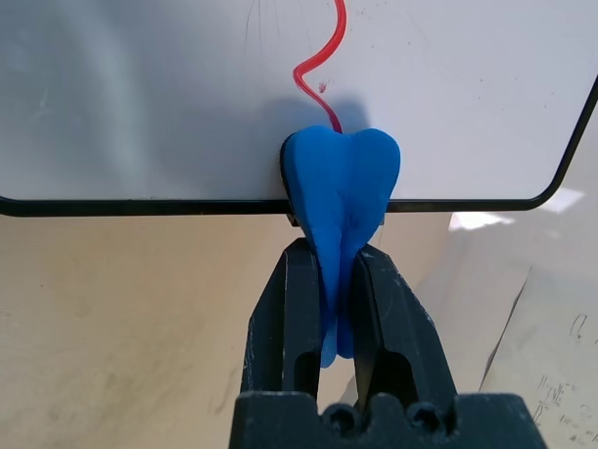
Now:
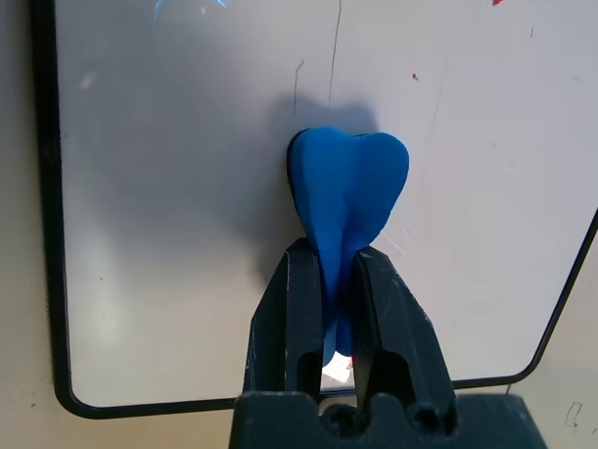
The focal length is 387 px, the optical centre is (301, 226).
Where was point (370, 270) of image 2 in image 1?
on the gripper
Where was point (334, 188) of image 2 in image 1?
moved
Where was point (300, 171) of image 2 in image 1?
moved
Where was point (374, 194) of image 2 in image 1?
moved
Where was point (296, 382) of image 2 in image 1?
on the gripper
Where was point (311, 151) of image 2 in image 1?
moved
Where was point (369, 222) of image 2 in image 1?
moved
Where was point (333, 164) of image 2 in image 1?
moved
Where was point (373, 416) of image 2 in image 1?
on the gripper
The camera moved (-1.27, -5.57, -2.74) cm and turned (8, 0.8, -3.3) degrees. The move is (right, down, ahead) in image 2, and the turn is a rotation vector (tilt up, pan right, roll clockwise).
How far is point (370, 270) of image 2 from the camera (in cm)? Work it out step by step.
Same point in image 1: it moves with the camera, so can't triangulate
Depth ≈ 10.3 cm
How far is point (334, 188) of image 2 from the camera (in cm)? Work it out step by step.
Same point in image 1: it moved, so can't triangulate
Depth ≈ 11.3 cm
